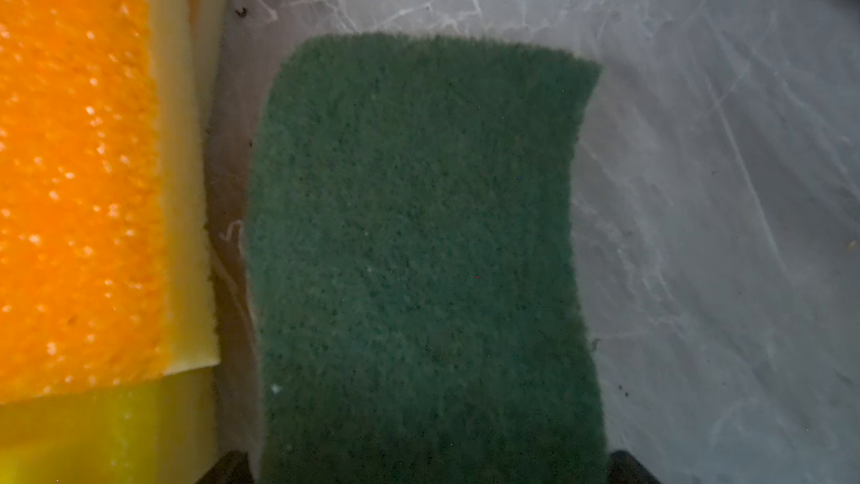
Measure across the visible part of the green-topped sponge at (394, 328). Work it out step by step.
Physical span ~ 6.4 cm
Edges: (258, 323), (584, 336)
Apparent span = sqrt((584 - 258)**2 + (336 - 323)**2) = 326 px
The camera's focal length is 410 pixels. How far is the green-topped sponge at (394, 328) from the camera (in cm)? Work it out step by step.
Depth = focal length * physical span / apparent span = 410 * 6.4 / 326 = 8.0 cm
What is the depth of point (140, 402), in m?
0.089
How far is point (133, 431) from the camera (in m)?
0.087
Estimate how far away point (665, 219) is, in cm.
13.2
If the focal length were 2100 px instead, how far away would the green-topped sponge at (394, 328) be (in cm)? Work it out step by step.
Depth = focal length * physical span / apparent span = 2100 * 6.4 / 326 = 41.2 cm
